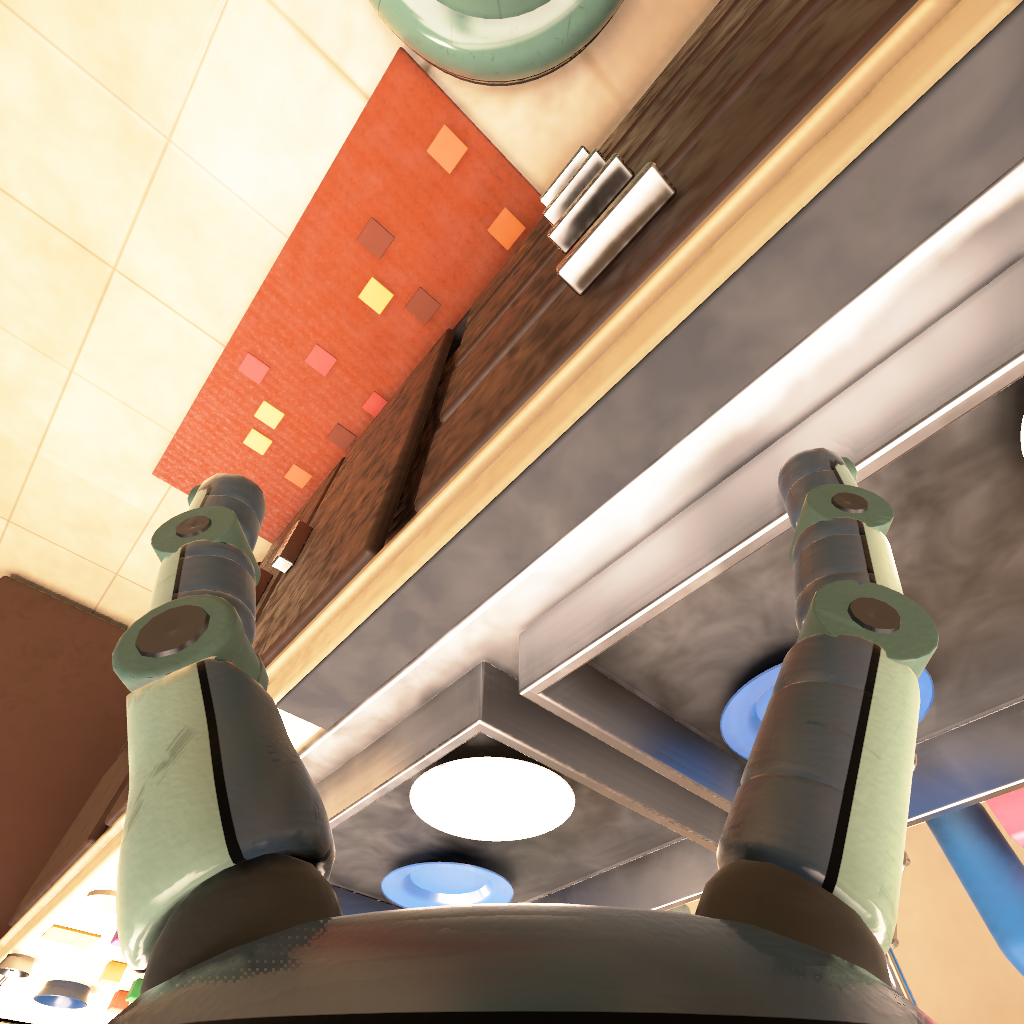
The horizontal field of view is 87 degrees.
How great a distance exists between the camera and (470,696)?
0.40 metres

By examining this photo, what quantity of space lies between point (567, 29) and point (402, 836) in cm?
109.6

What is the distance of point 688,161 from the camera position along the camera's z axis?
0.42 meters

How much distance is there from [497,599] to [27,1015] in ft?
5.29

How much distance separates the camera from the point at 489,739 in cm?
48.7

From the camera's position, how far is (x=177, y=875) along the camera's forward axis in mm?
39

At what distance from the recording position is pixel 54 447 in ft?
4.55

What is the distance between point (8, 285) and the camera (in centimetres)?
115.4

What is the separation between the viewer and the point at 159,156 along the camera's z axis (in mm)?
1014

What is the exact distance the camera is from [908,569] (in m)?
0.36

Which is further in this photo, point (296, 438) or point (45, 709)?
point (45, 709)

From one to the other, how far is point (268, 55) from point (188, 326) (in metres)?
0.56

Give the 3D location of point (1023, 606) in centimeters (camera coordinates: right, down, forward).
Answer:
(36.3, 6.7, 38.0)

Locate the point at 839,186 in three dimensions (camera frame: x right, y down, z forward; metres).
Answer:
(0.145, -0.144, 0.237)

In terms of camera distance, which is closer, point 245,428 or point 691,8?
point 691,8

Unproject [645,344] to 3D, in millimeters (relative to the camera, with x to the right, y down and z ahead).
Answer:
(74, -93, 297)

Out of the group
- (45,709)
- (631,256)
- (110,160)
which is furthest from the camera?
(45,709)

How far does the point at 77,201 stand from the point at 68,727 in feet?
4.43

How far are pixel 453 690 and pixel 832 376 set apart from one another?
1.110 feet

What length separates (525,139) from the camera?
989 mm

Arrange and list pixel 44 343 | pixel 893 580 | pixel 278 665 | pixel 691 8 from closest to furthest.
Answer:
pixel 893 580
pixel 278 665
pixel 691 8
pixel 44 343

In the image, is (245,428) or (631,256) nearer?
(631,256)

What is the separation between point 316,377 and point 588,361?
1.06 meters
